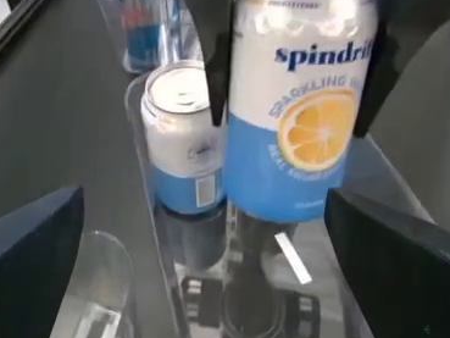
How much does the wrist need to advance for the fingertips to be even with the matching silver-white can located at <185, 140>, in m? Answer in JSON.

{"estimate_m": 0.154}

